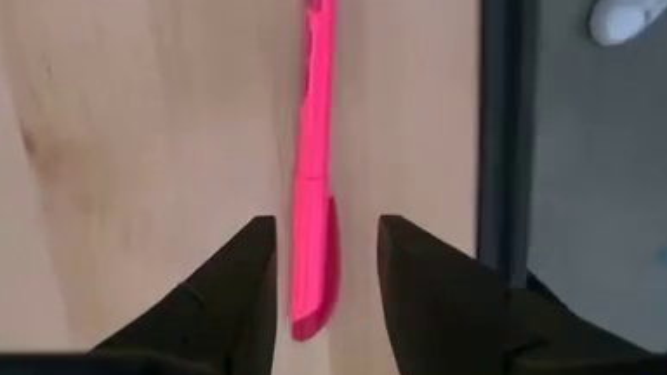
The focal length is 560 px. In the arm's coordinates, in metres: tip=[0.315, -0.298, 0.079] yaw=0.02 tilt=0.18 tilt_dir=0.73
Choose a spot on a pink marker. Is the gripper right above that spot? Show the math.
Pink marker: pixel (313, 200)
Where the gripper would land: (276, 147)
Offset right in the picture: about 0.012 m
Offset up in the picture: about -0.017 m
Picture right, in the arm's axes = (cos(yaw), sin(yaw)) = (cos(0.02), sin(0.02)) = (1.000, 0.020)
Picture up, in the arm's axes = (-sin(yaw), cos(yaw)) = (-0.020, 1.000)
Move = offset right * picture right + offset up * picture up = 0.012 * (1.000, 0.020) + (-0.017) * (-0.020, 1.000) = (0.012, -0.017) m
New position = tip + move = (0.315, -0.298) + (0.012, -0.017) = (0.327, -0.315) m
Length of the move = sqrt(0.012^2 + (-0.017)^2) = 0.021 m
Lined up (within 0.02 m)? 0.021 >= 0.02, so no
